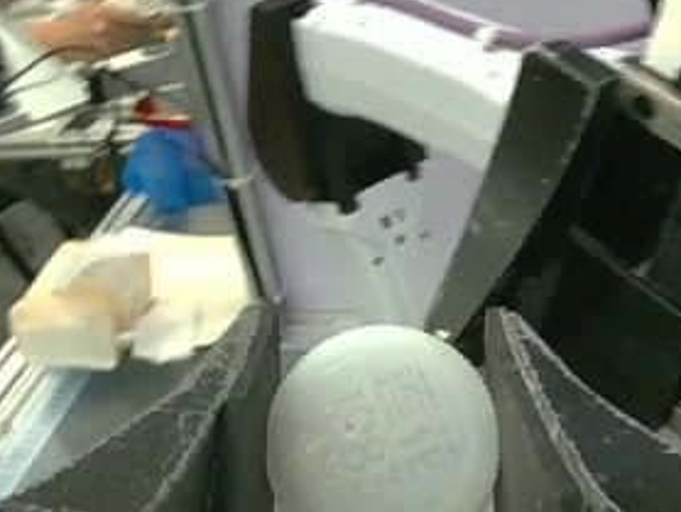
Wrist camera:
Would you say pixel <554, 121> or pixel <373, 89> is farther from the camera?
Pixel <373, 89>

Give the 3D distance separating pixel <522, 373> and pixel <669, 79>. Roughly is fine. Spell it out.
One hundred twenty-four millimetres

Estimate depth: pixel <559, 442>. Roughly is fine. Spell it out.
Ninety-three millimetres

